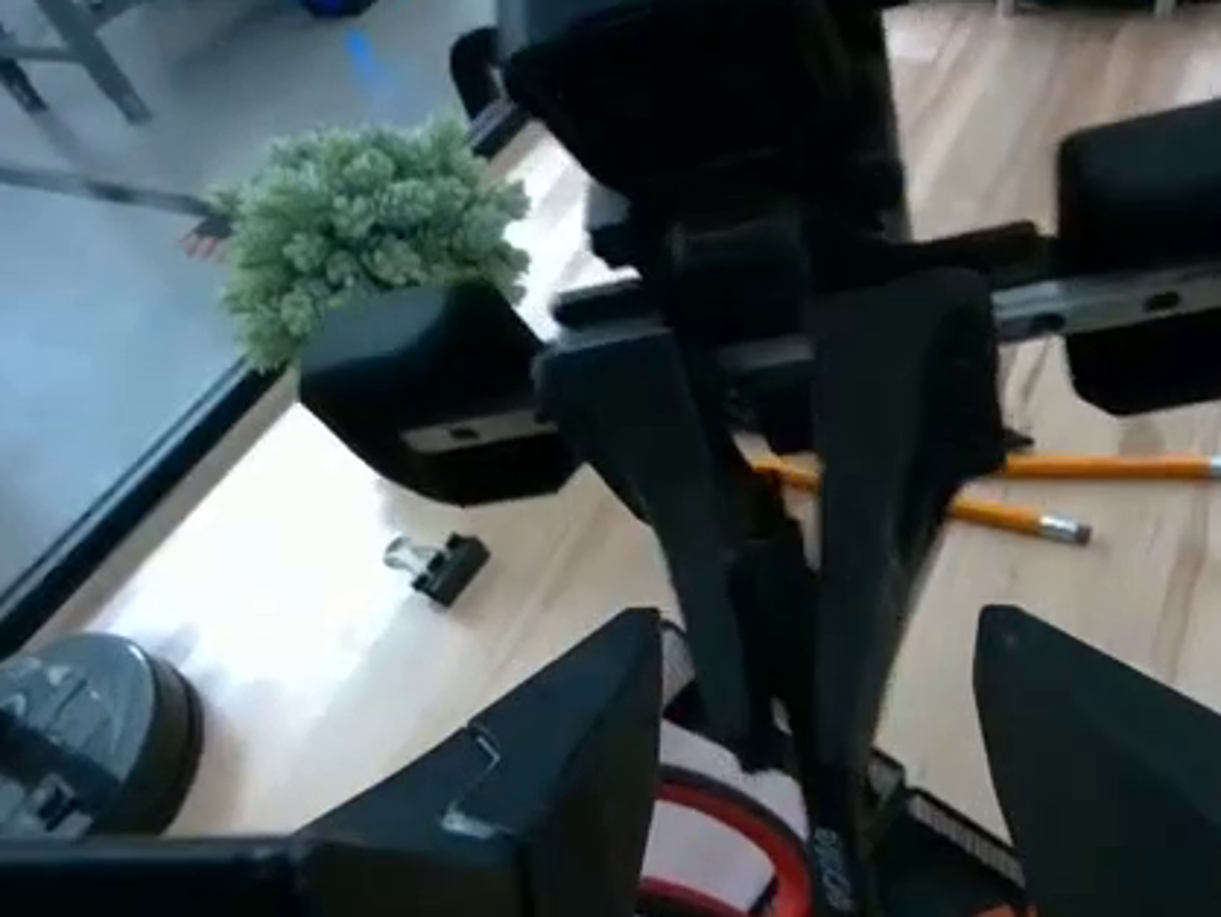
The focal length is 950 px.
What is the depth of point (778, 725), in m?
0.16
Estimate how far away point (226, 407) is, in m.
0.54
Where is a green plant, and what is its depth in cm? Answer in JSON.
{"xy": [372, 211], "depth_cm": 42.1}
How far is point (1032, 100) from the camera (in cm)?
59.3
